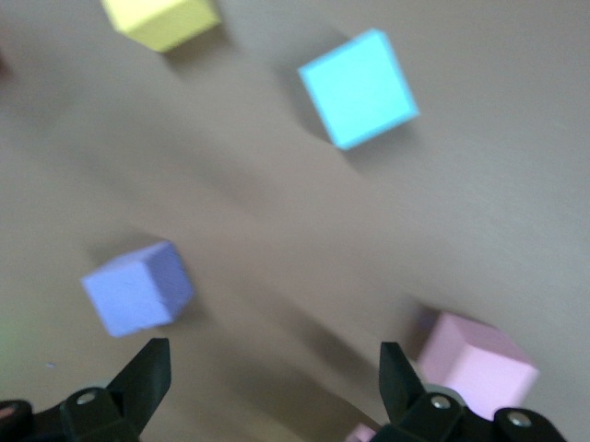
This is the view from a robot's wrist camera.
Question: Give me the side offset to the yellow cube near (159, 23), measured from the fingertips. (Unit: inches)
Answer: 3.6 in to the left

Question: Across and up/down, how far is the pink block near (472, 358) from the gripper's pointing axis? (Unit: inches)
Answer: 6.1 in to the right and 2.3 in down

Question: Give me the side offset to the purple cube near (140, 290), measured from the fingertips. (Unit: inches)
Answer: 4.8 in to the left

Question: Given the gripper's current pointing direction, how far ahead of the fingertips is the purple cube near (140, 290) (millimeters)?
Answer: About 135 mm

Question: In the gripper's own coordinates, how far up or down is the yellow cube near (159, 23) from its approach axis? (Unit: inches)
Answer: 7.9 in up

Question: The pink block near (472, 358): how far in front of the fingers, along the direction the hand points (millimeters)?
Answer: About 124 mm

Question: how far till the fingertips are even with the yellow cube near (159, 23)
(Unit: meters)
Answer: About 0.114 m

